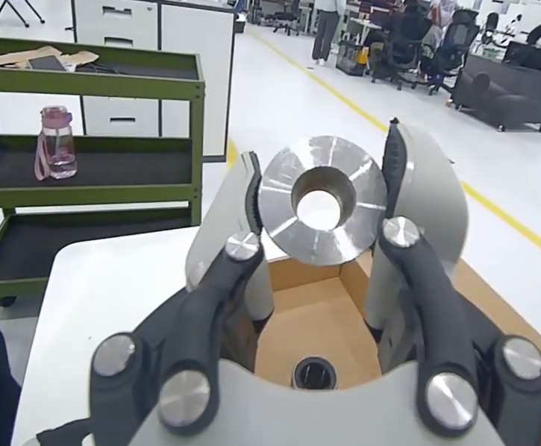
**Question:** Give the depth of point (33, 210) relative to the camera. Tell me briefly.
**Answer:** Maybe 1546 mm.

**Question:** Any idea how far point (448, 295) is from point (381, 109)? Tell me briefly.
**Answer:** Best guess: 3404 mm.

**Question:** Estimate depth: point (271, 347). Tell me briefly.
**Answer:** Depth: 525 mm.

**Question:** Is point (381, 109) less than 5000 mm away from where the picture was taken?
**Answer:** yes

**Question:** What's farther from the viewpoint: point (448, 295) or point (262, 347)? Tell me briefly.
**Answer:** Probably point (262, 347).

